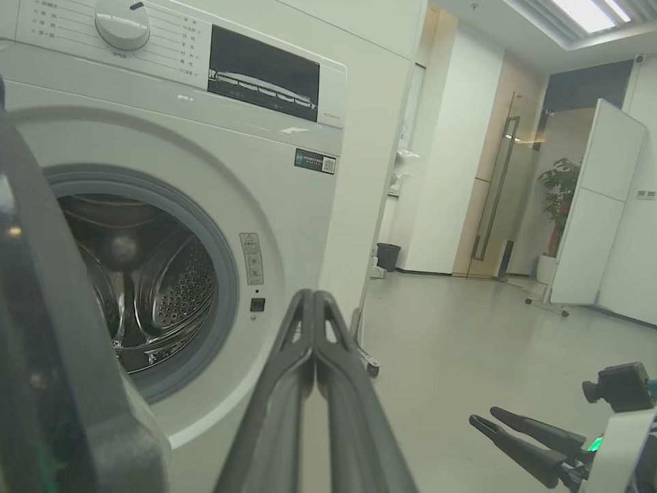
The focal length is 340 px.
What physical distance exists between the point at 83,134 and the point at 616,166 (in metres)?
4.11

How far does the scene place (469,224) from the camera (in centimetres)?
369.0

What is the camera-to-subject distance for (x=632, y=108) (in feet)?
11.18

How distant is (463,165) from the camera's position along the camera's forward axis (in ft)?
11.38

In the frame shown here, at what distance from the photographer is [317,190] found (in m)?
0.45

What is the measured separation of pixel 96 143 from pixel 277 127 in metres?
0.18

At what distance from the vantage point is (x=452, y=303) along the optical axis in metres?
2.64

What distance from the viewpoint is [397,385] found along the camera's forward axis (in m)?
1.26

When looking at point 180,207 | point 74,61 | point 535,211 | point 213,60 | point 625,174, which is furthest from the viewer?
point 535,211

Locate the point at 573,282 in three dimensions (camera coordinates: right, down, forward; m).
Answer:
(2.305, 0.343, 3.323)

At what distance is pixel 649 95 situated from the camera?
10.766ft

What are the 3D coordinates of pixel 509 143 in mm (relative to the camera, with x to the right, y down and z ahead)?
(1899, -1081, 3659)

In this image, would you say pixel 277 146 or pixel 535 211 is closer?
pixel 277 146

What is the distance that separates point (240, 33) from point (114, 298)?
1.133ft

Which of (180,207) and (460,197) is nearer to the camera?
(180,207)

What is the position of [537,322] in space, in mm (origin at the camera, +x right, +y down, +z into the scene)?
(1524, 562, 2574)

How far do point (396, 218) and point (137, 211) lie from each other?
3.39 m

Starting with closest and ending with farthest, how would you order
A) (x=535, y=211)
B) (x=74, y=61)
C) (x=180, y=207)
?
(x=74, y=61) → (x=180, y=207) → (x=535, y=211)

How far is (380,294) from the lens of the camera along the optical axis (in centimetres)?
253.7

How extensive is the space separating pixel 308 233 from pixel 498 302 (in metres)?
2.95

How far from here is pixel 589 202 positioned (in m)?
3.17

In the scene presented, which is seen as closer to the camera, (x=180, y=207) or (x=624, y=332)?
(x=180, y=207)

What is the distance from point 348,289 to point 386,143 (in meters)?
0.54
